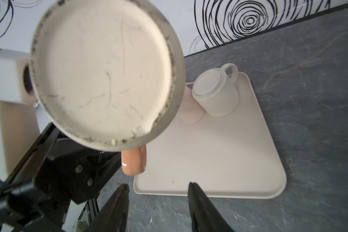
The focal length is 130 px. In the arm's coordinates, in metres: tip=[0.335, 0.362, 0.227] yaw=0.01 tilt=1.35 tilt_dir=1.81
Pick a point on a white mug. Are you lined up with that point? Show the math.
White mug: at (215, 94)
Spot straight below the gripper: (251, 222)
Error right in the picture: about 0.046 m, ignoring height (the point only appears left of the landing spot because of the viewpoint)
Error up in the picture: about 0.187 m
Picture right, in the arm's axes = (cos(yaw), sin(yaw)) = (cos(0.01), sin(0.01)) = (1.000, 0.010)
Picture up, in the arm's axes = (-sin(yaw), cos(yaw)) = (-0.010, 1.000)
Move = error right * picture right + error up * picture up = 0.046 * (1.000, 0.010) + 0.187 * (-0.010, 1.000) = (0.044, 0.187) m
Target = tip + move = (0.335, 0.362) + (0.044, 0.187) = (0.379, 0.549) m
Length of the move = sqrt(0.044^2 + 0.187^2) = 0.192 m
Lined up (within 0.02 m)? 0.192 >= 0.02, so no
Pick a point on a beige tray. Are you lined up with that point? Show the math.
Beige tray: at (238, 160)
Spot straight below the gripper: (251, 222)
Error right in the picture: about 0.019 m, ignoring height (the point only appears left of the landing spot because of the viewpoint)
Error up in the picture: about 0.088 m
Picture right, in the arm's axes = (cos(yaw), sin(yaw)) = (cos(0.01), sin(0.01)) = (1.000, 0.010)
Picture up, in the arm's axes = (-sin(yaw), cos(yaw)) = (-0.010, 1.000)
Move = error right * picture right + error up * picture up = 0.019 * (1.000, 0.010) + 0.088 * (-0.010, 1.000) = (0.018, 0.088) m
Target = tip + move = (0.335, 0.362) + (0.018, 0.088) = (0.353, 0.450) m
Length of the move = sqrt(0.018^2 + 0.088^2) = 0.090 m
Lined up (within 0.02 m)? 0.090 >= 0.02, so no
